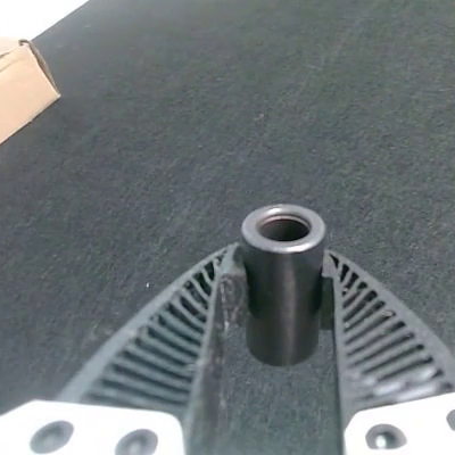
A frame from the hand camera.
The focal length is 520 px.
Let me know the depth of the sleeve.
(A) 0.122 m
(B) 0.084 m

(A) 0.122 m

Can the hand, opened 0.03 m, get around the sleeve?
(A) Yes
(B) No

(A) Yes

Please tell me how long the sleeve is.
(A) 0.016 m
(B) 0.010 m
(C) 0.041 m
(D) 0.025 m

(C) 0.041 m

